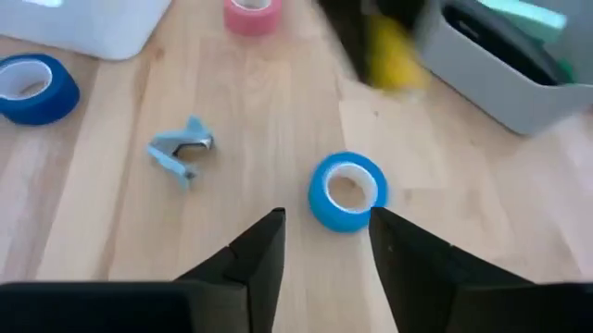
Operator: If I tell the robot to shift its gripper rightward in the camera frame, will that help it reach the blue tape roll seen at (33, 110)? Return JSON.
Robot: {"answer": "no"}
Operator: Would a gripper nudging the blue tape roll straight to the image's closest side edge push it right or left? Return JSON.
Robot: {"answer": "left"}
